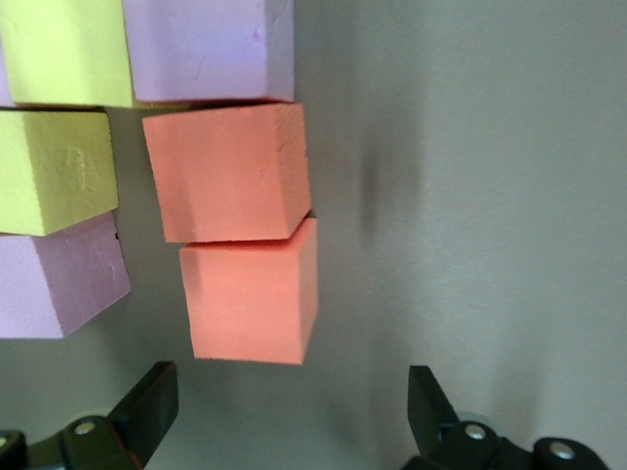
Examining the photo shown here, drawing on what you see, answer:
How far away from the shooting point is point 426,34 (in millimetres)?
195

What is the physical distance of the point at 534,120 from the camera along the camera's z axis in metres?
0.199

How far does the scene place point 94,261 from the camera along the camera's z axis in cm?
23.7

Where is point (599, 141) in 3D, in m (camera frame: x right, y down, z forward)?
(0.146, -0.048, 0.197)

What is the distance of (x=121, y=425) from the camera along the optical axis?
0.113 m

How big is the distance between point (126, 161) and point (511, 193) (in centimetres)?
22.6

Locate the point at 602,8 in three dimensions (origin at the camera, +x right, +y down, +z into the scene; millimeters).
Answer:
(135, -106, 181)

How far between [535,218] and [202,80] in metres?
0.184

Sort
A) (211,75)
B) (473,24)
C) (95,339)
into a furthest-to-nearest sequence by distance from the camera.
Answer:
(95,339)
(473,24)
(211,75)

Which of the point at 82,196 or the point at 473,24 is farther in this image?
the point at 82,196

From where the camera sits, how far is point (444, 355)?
24.7 cm

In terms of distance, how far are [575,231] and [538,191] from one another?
3.2 cm

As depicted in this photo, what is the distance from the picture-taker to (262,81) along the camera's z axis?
0.160 metres

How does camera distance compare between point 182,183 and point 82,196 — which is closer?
point 182,183

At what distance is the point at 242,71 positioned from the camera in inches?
6.29

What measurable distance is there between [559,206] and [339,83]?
0.136m

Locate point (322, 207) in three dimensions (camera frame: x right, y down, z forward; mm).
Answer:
(5, -16, 230)

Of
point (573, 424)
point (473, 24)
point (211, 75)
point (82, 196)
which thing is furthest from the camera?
point (573, 424)

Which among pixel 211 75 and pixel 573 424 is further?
pixel 573 424

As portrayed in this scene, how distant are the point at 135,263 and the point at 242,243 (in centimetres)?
11.3

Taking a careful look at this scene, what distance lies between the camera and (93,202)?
229 millimetres

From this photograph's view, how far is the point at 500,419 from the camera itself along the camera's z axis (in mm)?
254

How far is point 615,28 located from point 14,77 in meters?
0.277
